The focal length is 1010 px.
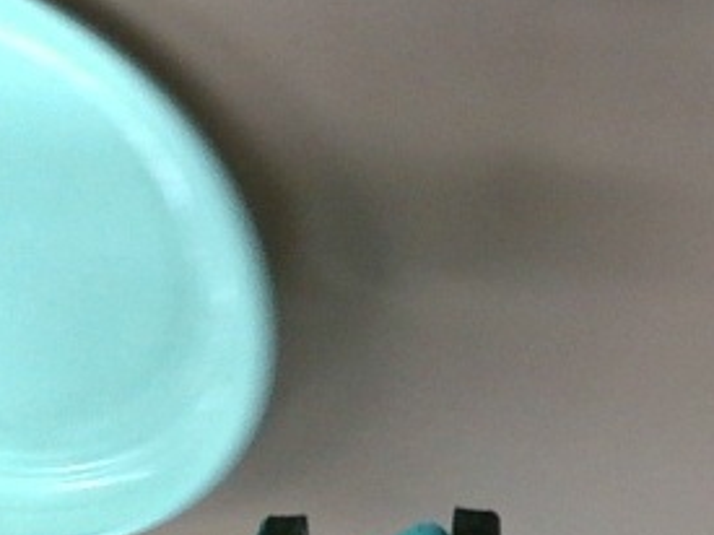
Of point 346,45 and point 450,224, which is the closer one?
point 346,45

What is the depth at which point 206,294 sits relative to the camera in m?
0.294

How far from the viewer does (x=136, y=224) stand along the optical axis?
29.0cm

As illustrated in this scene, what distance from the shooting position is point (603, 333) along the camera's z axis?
29.1 centimetres

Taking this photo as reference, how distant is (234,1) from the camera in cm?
25.6

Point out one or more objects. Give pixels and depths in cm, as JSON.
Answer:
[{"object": "green plate", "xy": [201, 237], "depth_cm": 28.4}]

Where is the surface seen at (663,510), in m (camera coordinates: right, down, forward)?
(0.099, 0.078, 0.323)

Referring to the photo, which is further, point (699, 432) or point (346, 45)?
point (699, 432)

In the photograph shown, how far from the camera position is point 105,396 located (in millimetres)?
324

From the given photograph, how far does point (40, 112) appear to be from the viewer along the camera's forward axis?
0.907ft

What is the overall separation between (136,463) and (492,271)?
0.424ft

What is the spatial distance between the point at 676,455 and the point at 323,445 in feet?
0.366

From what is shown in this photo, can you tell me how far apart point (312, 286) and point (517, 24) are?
0.326 ft

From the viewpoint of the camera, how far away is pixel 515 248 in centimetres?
28.1

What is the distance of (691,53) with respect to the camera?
9.57 inches

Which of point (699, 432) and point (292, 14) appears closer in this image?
point (292, 14)

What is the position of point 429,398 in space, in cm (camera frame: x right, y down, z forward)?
(2.3, 4.0, 31.4)

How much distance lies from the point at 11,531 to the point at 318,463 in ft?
0.326
